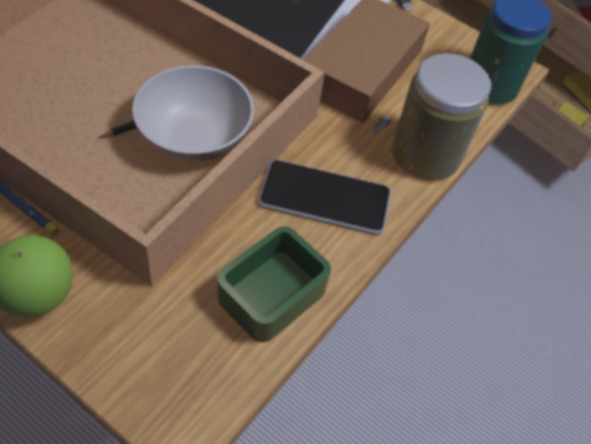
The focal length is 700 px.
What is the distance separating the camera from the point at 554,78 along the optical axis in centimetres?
182.7

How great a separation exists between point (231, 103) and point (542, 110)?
1.03m

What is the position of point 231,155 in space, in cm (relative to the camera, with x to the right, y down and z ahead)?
(-6.5, -6.8, 71.8)

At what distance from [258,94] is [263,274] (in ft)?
0.85

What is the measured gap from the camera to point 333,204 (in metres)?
0.78

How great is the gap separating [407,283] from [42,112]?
981mm

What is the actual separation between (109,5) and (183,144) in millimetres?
269

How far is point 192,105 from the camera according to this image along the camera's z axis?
2.746ft

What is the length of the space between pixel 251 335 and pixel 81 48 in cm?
45.0

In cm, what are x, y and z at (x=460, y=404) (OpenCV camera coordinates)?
(33.4, 36.9, 144.0)

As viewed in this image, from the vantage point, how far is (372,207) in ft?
2.56

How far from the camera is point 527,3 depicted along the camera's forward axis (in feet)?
2.71

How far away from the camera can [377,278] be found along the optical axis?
1.59 meters

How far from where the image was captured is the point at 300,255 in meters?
0.72

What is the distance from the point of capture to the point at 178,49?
0.90 meters

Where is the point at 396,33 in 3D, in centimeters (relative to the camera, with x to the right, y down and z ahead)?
(12.8, -23.9, 88.9)

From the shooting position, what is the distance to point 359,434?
1384 mm
